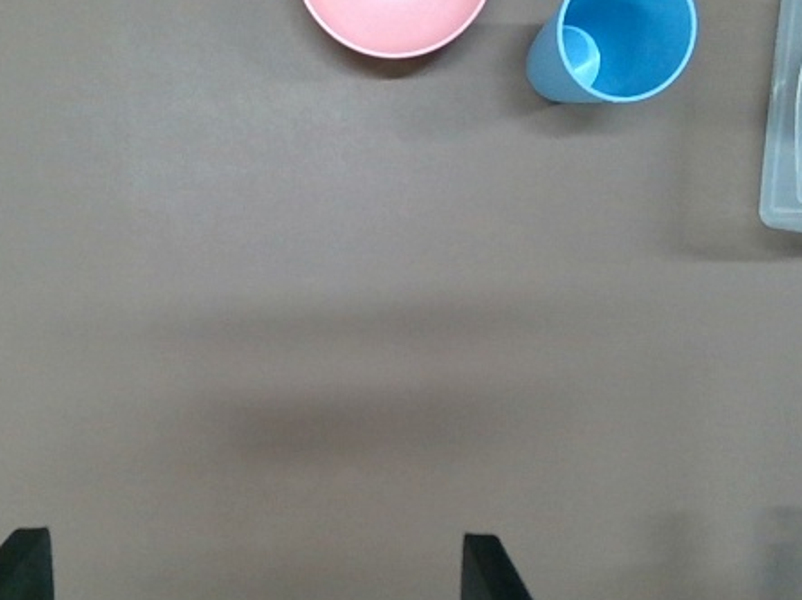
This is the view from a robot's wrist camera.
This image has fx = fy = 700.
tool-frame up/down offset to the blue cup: 19.7 cm up
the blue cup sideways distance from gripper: 22.7 cm right
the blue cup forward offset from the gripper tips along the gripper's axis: 33.5 cm
